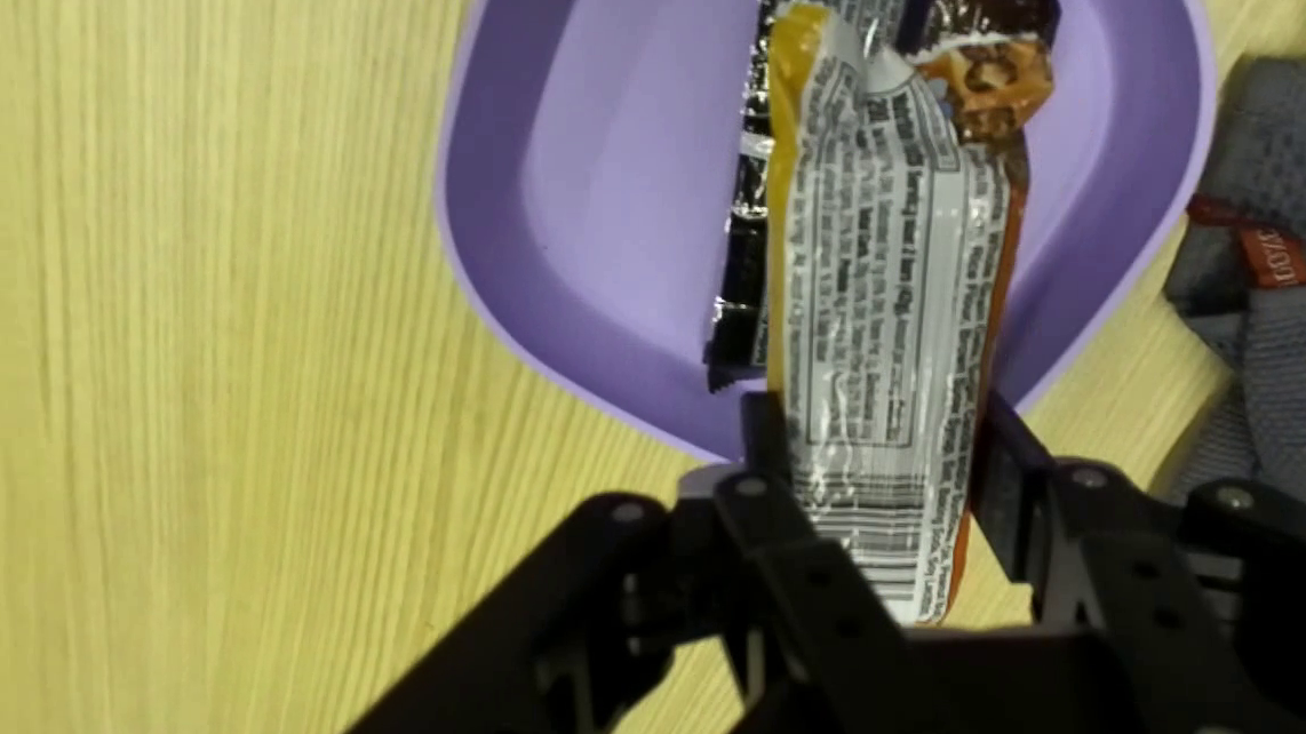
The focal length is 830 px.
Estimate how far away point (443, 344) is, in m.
0.296
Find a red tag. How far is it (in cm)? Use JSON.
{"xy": [1279, 262], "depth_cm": 23.0}
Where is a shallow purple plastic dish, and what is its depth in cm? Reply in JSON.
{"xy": [607, 33], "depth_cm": 23.8}
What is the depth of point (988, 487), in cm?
15.2
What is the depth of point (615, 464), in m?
0.311
